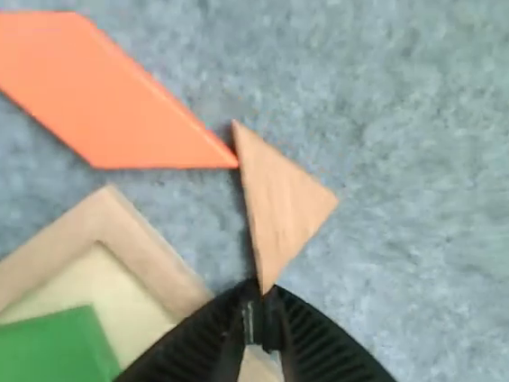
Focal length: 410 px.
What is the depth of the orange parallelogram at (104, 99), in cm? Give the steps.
True size ≈ 2.5 cm
Opposite edges: (68, 144), (135, 62)
Size in the image = √((135 - 68)² + (144 - 62)²) = 106 px
Distance from the camera = focal length × true size / size in the image = 410 × 2.5 / 106 = 9.7 cm
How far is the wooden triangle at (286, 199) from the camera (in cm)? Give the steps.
True size ≈ 2.4 cm
Opposite edges: (246, 207), (332, 192)
Size in the image = √((332 - 246)² + (207 - 192)²) = 87 px
Distance from the camera = focal length × true size / size in the image = 410 × 2.4 / 87 = 11.3 cm
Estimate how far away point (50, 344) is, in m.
0.108
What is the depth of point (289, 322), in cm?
10.6
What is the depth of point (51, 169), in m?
0.107
